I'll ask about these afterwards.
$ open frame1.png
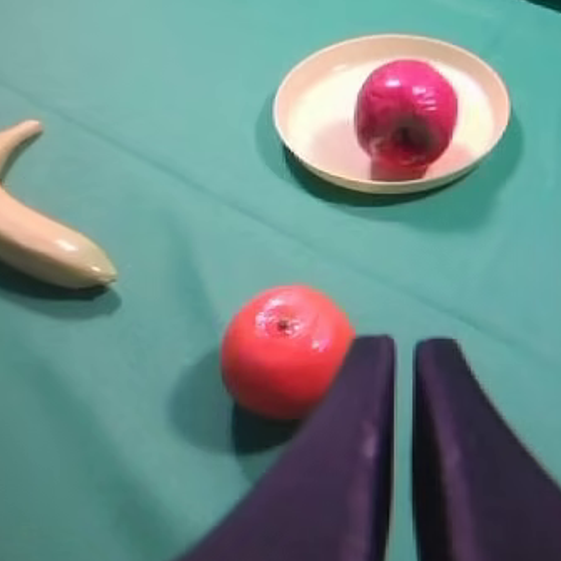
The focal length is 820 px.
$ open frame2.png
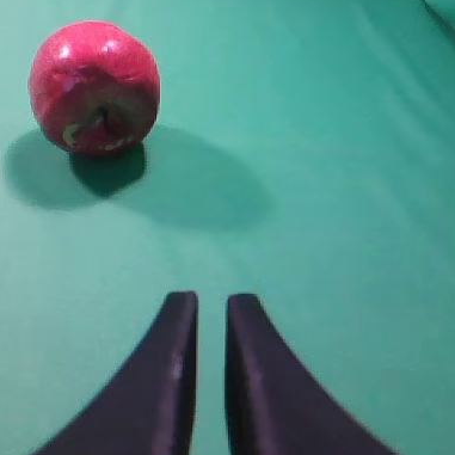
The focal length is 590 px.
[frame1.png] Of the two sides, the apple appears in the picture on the right.
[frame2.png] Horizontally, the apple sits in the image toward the left.
